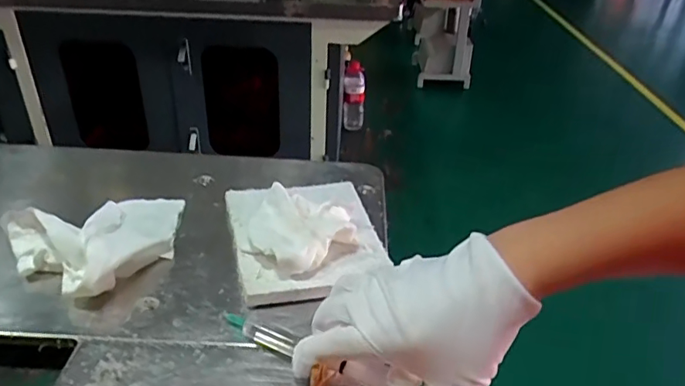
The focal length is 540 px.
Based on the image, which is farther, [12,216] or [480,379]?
[12,216]

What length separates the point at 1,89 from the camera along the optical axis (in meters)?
1.67

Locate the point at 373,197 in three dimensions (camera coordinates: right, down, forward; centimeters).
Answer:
(3.4, 0.5, 59.1)

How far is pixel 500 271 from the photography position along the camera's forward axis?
1.075 feet

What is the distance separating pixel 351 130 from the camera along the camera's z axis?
2.54m

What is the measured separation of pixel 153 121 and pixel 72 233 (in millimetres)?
1370

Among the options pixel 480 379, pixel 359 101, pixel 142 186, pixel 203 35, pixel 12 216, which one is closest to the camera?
pixel 480 379

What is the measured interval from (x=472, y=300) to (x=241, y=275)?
8.06 inches

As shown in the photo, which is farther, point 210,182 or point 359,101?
point 359,101

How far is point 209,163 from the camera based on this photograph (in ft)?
2.01

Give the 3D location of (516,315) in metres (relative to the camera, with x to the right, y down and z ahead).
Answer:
(0.105, 0.074, 0.325)

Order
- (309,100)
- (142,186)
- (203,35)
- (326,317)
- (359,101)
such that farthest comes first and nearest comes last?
(359,101) → (309,100) → (203,35) → (142,186) → (326,317)

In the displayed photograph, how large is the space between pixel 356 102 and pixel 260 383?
6.800 feet

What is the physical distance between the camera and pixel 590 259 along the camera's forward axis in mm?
331

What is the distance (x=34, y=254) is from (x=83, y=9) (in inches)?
52.98

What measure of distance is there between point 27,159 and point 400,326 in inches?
19.89

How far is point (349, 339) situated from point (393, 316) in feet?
0.11

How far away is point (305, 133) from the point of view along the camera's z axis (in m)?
1.79

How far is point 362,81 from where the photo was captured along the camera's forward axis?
92.15 inches

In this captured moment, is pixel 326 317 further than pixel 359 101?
No

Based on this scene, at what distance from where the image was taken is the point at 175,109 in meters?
1.70

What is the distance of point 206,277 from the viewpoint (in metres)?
0.47

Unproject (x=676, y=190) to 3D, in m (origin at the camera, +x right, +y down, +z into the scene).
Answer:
(0.220, -0.002, 0.354)
